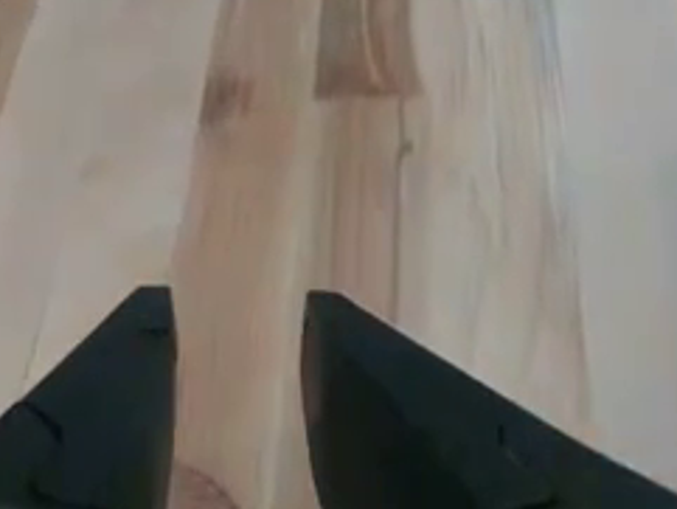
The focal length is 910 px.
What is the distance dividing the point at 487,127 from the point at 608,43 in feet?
0.180

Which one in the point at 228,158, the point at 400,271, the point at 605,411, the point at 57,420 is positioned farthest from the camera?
the point at 228,158

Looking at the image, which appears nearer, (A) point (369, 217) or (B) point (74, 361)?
(B) point (74, 361)

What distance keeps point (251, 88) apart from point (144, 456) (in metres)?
0.286

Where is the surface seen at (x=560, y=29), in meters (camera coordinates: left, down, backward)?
(-0.078, -0.082, -0.346)

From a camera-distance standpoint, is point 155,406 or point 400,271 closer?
point 155,406

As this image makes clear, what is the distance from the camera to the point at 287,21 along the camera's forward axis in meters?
0.362

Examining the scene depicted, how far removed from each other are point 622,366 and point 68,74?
22.9cm

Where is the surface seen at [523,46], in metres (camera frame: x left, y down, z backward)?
(-0.065, -0.075, -0.343)

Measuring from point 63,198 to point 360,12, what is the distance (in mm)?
137

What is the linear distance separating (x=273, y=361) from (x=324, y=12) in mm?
148

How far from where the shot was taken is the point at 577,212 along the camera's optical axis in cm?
30.7

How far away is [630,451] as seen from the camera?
10.63 inches

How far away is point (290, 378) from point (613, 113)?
14.1 centimetres

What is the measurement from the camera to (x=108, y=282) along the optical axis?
31.0 cm

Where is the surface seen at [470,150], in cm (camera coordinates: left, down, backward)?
(-4.3, -3.6, -32.3)

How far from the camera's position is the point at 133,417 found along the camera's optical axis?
7.1 centimetres

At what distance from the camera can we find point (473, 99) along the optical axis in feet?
1.095

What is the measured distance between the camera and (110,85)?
355 millimetres

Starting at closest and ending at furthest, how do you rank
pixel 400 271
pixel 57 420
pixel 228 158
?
pixel 57 420 < pixel 400 271 < pixel 228 158

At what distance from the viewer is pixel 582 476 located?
70 mm

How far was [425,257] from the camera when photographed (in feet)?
0.999
